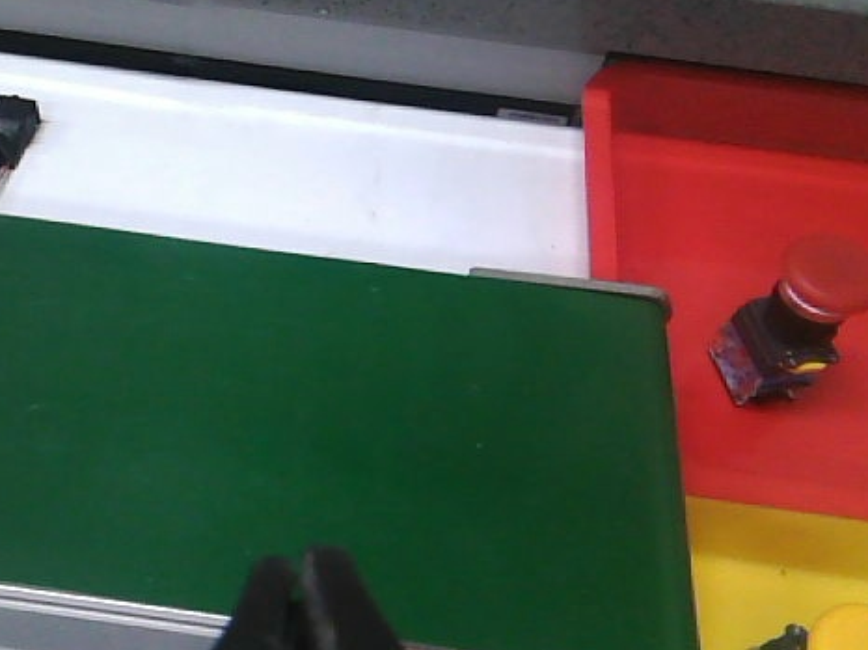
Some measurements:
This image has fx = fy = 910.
The distance from the gripper fingertips to the button at <794, 323> is what?
12.4 inches.
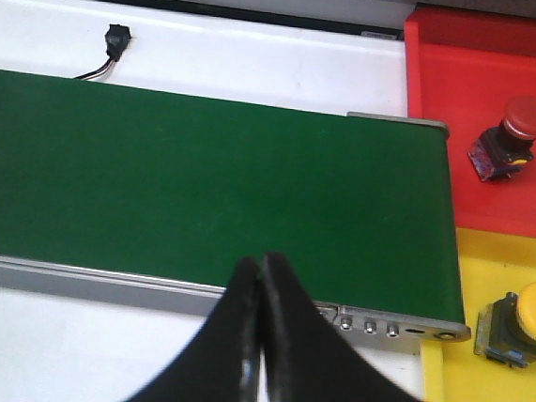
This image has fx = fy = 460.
The distance from the gripper fingertips to the red tray at <467, 63> is what?
17.4 inches.
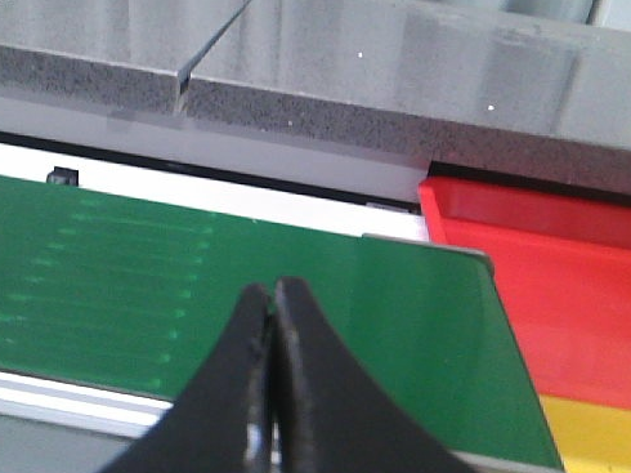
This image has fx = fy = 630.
The distance from the gripper fingertips to the yellow tray at <620, 437> is what?
11.5 inches.
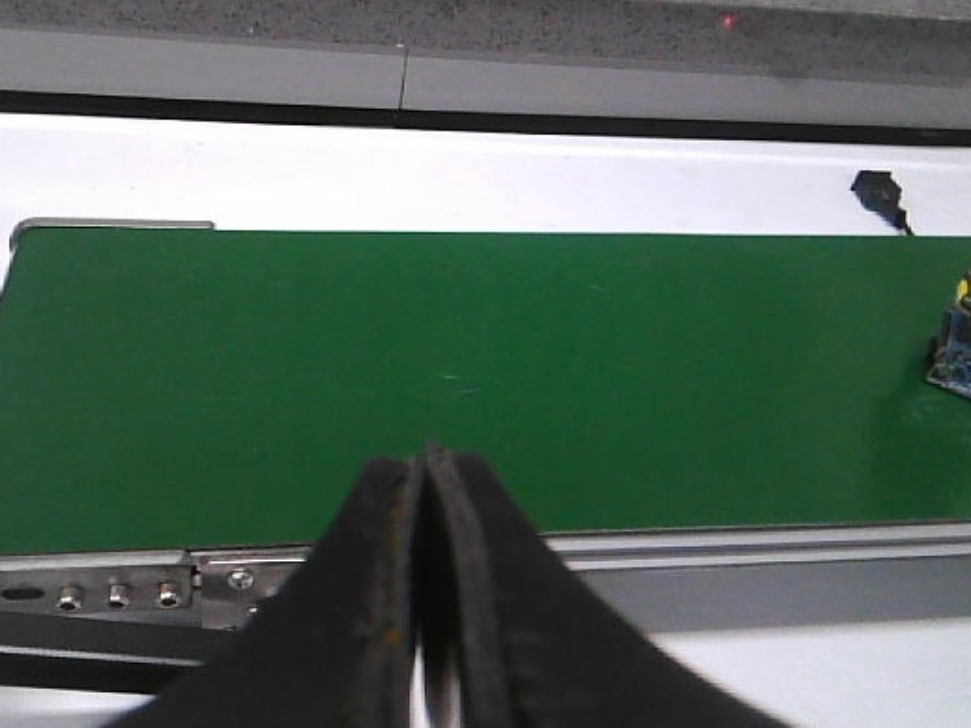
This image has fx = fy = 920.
The distance from the gripper fingertips to the green conveyor belt at <472, 367> is what?
9.2 inches.
